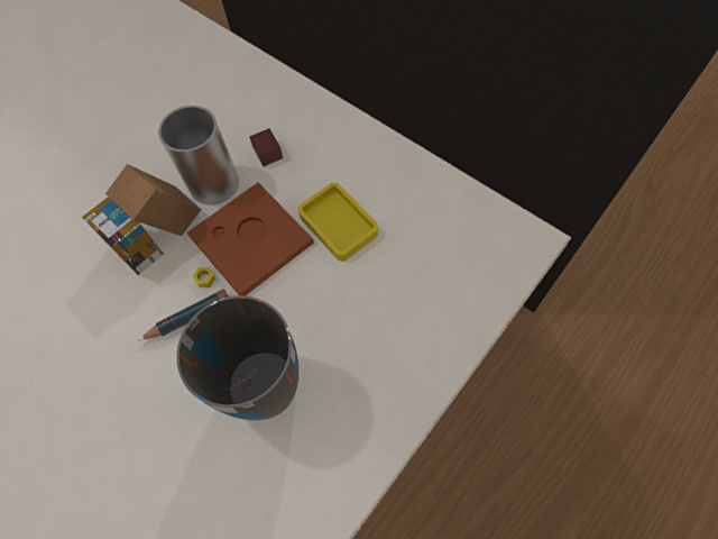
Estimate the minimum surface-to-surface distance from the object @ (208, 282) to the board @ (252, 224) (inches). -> 0.2 inches
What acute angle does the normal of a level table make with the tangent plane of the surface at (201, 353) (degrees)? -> 4°
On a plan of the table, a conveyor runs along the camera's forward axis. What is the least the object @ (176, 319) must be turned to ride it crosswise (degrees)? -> 29°
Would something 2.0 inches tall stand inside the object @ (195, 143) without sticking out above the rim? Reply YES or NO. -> YES
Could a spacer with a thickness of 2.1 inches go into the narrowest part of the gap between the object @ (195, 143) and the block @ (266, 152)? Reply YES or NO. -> NO
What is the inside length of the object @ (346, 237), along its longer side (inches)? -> 2.8 inches
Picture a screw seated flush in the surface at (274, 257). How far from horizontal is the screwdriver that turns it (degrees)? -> 89°
